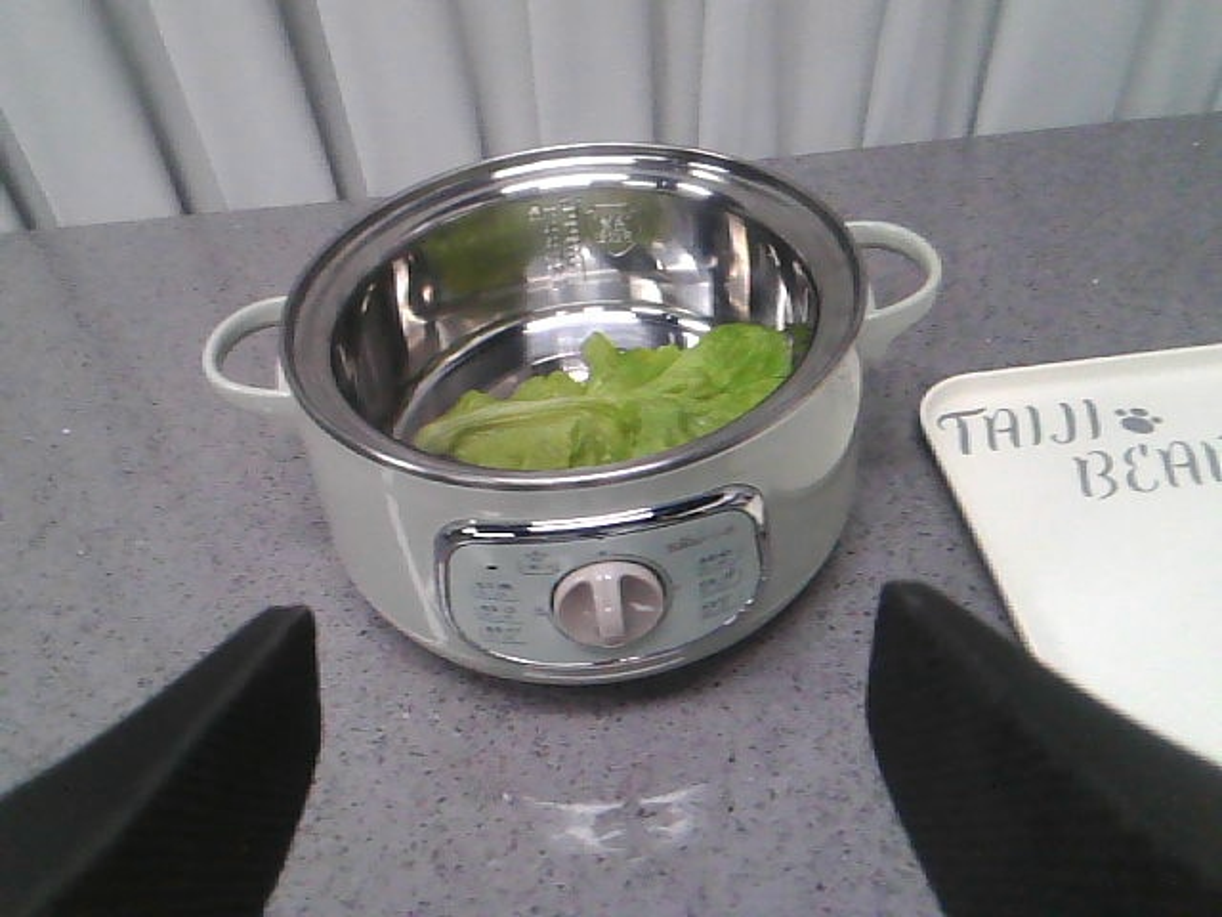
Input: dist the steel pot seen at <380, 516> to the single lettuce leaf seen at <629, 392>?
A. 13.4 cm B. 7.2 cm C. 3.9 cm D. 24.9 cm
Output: A
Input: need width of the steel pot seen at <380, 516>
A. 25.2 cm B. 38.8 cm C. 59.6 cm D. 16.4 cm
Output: A
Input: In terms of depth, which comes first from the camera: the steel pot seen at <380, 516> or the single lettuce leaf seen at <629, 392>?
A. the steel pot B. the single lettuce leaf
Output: A
